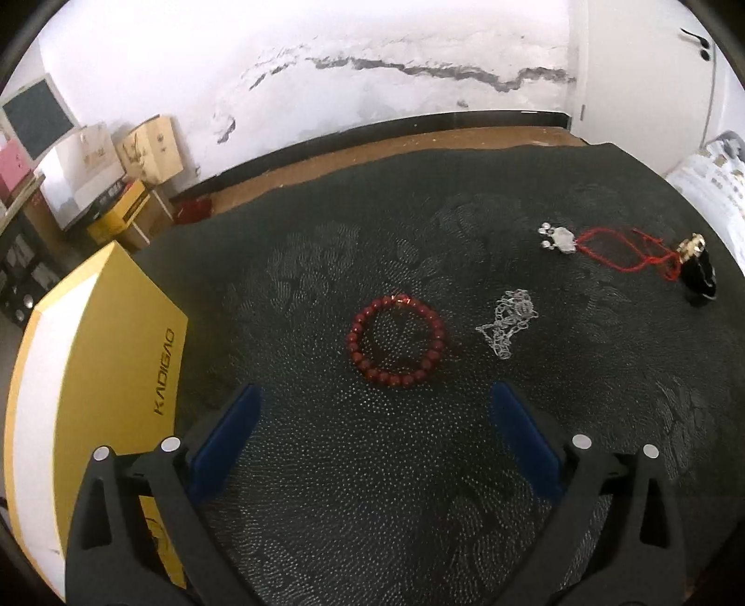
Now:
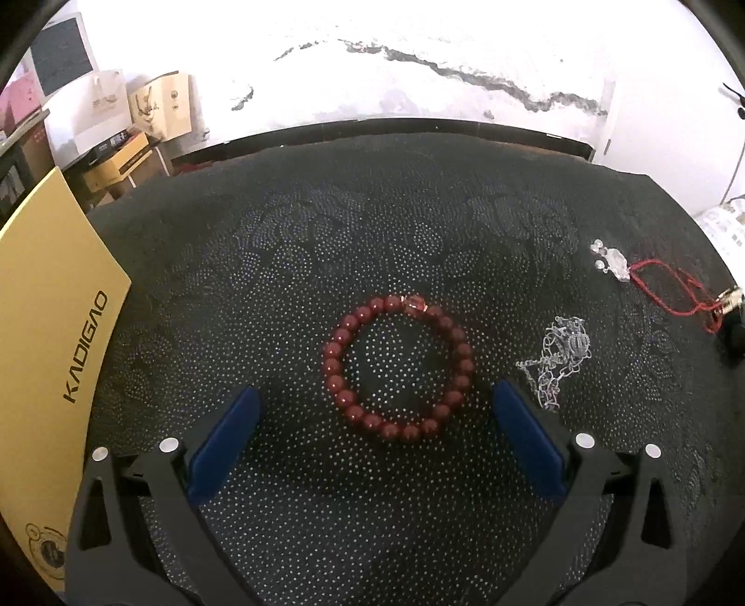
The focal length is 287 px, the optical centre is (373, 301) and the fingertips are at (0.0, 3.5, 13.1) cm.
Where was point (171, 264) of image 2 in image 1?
[221, 301]
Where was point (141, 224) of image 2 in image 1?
[185, 274]
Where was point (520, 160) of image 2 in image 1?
[480, 163]
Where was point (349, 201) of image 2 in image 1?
[346, 231]
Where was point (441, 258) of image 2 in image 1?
[417, 263]
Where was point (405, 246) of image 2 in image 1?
[391, 259]
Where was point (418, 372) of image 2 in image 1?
[409, 343]
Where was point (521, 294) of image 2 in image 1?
[479, 279]
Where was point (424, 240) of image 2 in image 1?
[404, 252]
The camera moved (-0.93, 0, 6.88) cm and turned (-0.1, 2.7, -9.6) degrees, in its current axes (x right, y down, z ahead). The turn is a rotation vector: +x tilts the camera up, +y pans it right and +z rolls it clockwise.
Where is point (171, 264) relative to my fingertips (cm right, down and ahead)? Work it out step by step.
In image 1: (221, 301)
Lens distortion: too large to triangulate
Depth by eye: about 16.6 cm
Right of the camera: about -14.5 cm
Down from the camera: about -2.6 cm
From the fingertips = (right, down, depth) - fingertips = (-14.5, -2.6, 16.6) - (0.0, 3.5, 13.1) = (-14.5, -6.1, 3.5) cm
Between the fingers? no
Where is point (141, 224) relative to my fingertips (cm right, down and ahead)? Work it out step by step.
In image 1: (185, 274)
Lens distortion: too large to triangulate
Depth by eye: about 20.3 cm
Right of the camera: about -22.6 cm
Down from the camera: about -7.4 cm
From the fingertips = (right, down, depth) - fingertips = (-22.6, -7.4, 20.3) - (0.0, 3.5, 13.1) = (-22.6, -10.9, 7.2) cm
Between the fingers? no
